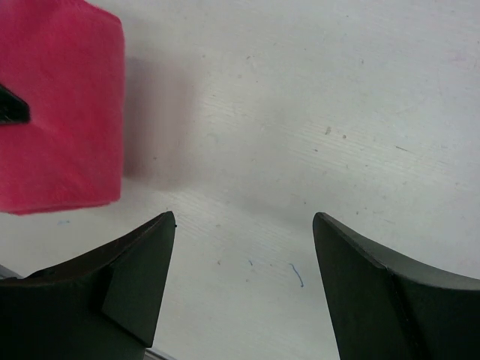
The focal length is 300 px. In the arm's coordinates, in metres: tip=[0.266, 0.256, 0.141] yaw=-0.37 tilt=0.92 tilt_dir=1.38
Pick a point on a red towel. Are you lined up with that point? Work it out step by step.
Red towel: at (59, 112)
Spot straight below the gripper: (276, 207)
Error right in the image ~ -0.133 m
Error up in the image ~ 0.069 m
Image right, in the arm's axes = (cos(yaw), sin(yaw)) = (cos(-0.37), sin(-0.37)) = (0.932, -0.362)
Image up, in the arm's axes = (-sin(yaw), cos(yaw)) = (0.362, 0.932)
Move = error right * image right + error up * image up = -0.133 * (0.932, -0.362) + 0.069 * (0.362, 0.932) = (-0.099, 0.112) m
Target = tip + move = (0.266, 0.256) + (-0.099, 0.112) = (0.167, 0.368) m
Distance to move = sqrt((-0.099)**2 + 0.112**2) = 0.149 m
Lined up (within 0.02 m)? 0.149 >= 0.02, so no
